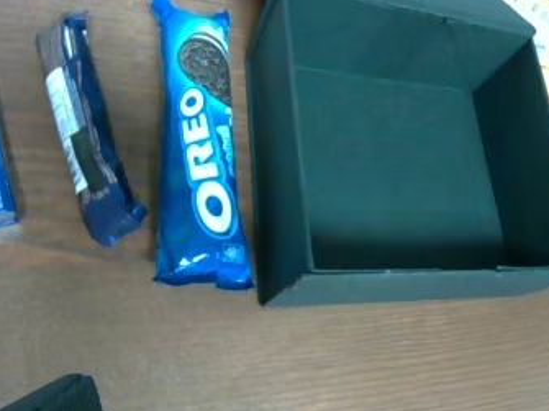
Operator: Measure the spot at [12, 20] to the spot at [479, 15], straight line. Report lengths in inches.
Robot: About 12.0 inches.
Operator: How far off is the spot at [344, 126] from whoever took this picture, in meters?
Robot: About 0.392 meters.
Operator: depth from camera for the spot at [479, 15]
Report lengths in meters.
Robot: About 0.361 meters.
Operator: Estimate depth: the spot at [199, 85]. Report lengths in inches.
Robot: About 12.7 inches.
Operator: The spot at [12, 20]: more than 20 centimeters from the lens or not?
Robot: Yes.
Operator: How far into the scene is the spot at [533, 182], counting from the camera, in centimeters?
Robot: About 36.9 centimeters.
